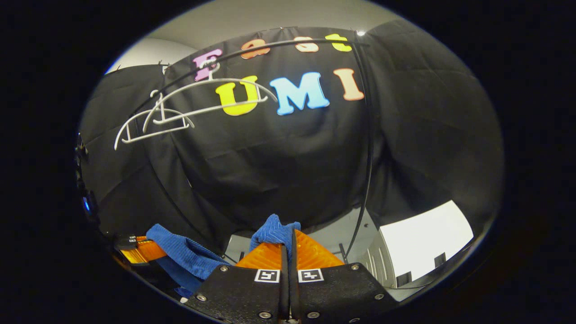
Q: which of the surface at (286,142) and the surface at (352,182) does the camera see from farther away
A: The surface at (352,182).
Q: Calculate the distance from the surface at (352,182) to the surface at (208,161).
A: 110.1 cm.
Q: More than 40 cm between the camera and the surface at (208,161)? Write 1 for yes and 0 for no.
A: 1
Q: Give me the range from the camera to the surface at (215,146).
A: 89.9 cm.
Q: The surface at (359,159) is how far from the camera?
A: 100.2 cm.
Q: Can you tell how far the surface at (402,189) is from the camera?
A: 82.3 cm.
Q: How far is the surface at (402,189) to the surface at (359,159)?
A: 43.6 cm.
